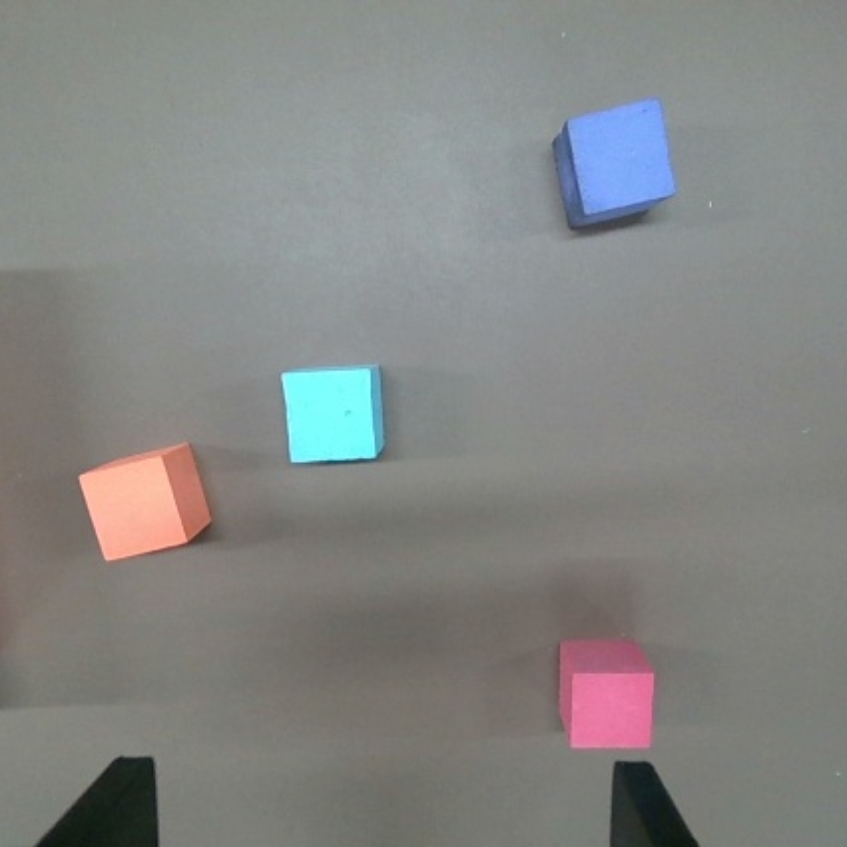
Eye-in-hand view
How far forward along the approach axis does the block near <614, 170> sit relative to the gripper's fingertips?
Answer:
approx. 33.3cm
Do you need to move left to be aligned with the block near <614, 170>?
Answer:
no
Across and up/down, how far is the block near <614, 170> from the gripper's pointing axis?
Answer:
right: 12.0cm, up: 23.0cm
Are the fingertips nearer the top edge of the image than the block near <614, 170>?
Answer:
no
